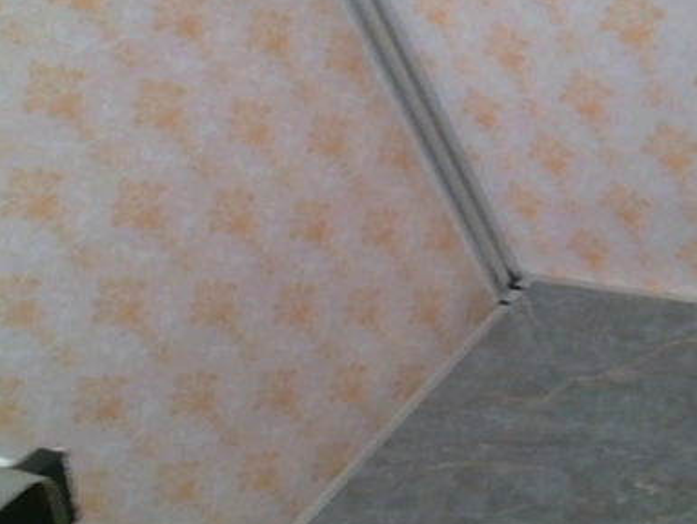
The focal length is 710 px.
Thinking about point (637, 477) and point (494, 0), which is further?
point (494, 0)

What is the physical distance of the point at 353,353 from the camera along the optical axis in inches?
33.04

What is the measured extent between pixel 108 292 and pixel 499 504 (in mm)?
411

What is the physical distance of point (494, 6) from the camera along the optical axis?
2.276 feet

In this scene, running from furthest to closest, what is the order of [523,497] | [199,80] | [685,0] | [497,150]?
[497,150], [199,80], [523,497], [685,0]

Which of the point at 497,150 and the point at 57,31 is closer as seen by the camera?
the point at 57,31

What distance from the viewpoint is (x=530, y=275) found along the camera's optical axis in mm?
912

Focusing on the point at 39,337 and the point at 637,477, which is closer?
the point at 637,477

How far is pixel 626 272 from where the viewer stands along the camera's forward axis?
0.781 metres

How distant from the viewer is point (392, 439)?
764 millimetres

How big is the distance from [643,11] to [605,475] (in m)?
0.386

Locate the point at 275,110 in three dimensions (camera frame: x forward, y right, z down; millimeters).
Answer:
(760, -75, -158)

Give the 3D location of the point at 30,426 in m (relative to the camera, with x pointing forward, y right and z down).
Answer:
(0.650, -0.289, 0.150)

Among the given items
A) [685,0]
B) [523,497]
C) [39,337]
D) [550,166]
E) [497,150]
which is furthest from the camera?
[497,150]

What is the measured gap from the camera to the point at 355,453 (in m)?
0.850

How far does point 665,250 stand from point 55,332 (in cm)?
60.2

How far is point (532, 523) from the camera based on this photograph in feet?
1.893

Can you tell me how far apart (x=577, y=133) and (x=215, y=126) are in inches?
14.29

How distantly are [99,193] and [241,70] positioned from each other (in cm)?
19.0

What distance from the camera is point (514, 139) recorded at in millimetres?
789

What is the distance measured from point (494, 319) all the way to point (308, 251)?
24.3 centimetres

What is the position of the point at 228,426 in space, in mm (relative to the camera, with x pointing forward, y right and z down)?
(758, -128, 177)

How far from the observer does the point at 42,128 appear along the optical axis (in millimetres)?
640
